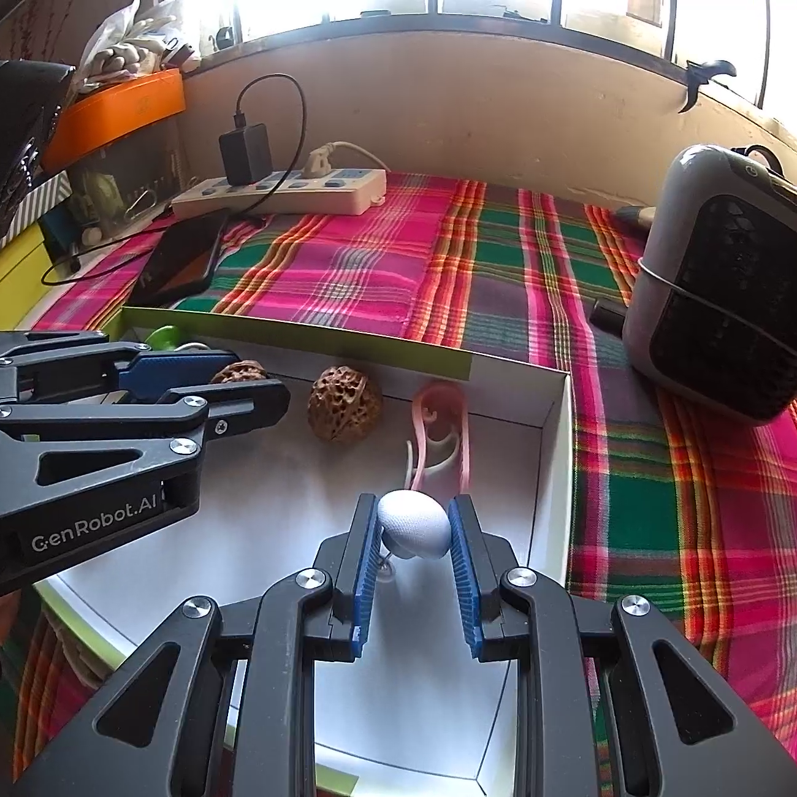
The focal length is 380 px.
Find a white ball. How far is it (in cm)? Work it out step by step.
Position in the image: (414, 521)
Endpoints: (414, 491), (414, 556)
Size in the image = 556 - 491 = 65 px
Actual size ≈ 2.0 cm
Distance = focal length * actual size / size in the image = 380 * 2.0 / 65 = 11.7 cm
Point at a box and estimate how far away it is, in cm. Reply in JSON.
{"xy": [414, 718], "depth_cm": 9.0}
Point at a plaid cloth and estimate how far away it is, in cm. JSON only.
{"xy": [721, 507], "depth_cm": 13.0}
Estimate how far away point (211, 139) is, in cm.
39.3
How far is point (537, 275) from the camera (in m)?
0.24
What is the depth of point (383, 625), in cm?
11.0
